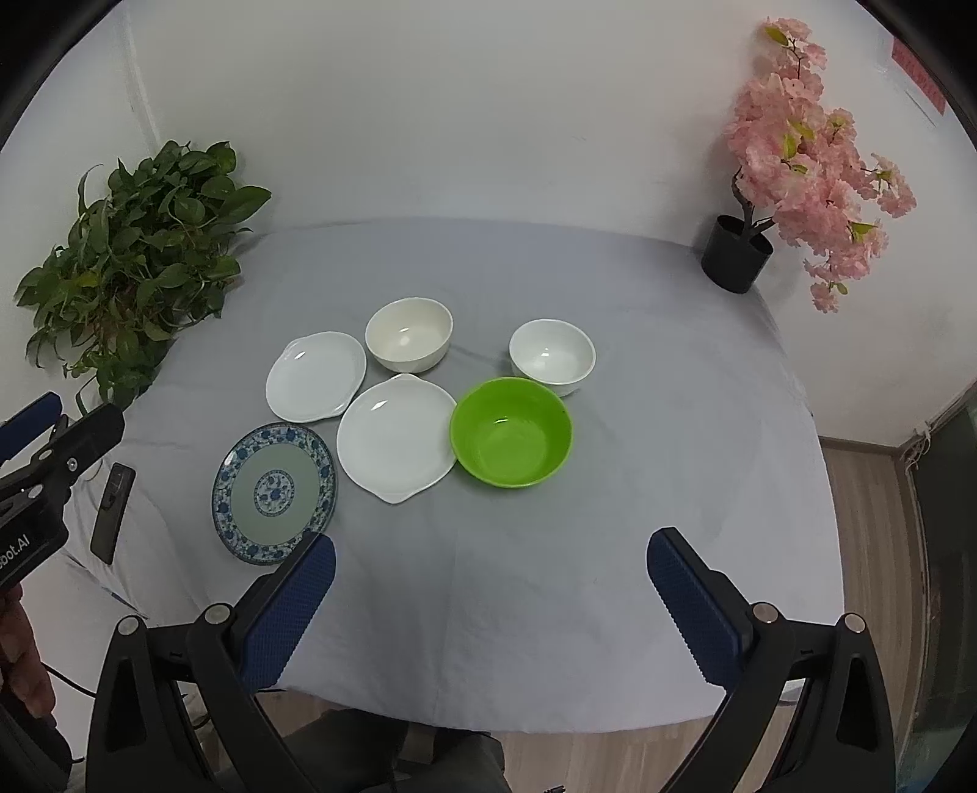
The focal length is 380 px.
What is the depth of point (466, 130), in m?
0.498
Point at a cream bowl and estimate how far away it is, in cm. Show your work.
Pixel: (410, 334)
Edges: (365, 333), (450, 336)
Size in pixels = sqrt((450 - 365)**2 + (336 - 333)**2) = 85 px
True size ~ 11.6 cm
Distance = focal length * true size / size in pixels = 380 * 11.6 / 85 = 51.9 cm
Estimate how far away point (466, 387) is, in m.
0.463
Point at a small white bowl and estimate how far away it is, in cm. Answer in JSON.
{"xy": [553, 357], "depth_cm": 48.7}
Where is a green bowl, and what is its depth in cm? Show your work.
Pixel: (512, 432)
Edges: (449, 433), (573, 433)
Size in pixels = 573 - 449 = 124 px
True size ~ 13.1 cm
Distance = focal length * true size / size in pixels = 380 * 13.1 / 124 = 40.1 cm
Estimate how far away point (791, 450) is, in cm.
41.8
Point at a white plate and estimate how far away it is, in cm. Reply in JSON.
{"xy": [397, 437], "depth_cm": 42.9}
